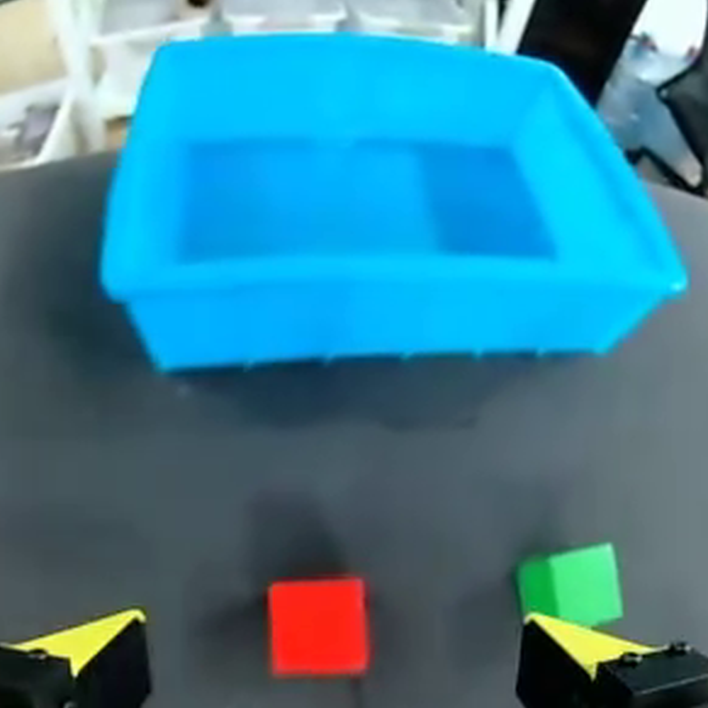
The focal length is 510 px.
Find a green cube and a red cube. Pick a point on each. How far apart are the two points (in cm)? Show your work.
Green cube: at (572, 585), depth ≈ 17.0 cm
Red cube: at (317, 626), depth ≈ 15.7 cm
Gap in the image plane ≈ 9.4 cm
Depth gap = 17.0 - 15.7 = 1.3 cm
Total distance = √(gap in the image plane² + depth gap²) = √(9.4² + 1.3²) = 9.5 cm
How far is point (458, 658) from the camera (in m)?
0.185
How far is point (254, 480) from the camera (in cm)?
20.1
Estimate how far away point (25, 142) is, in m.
1.033
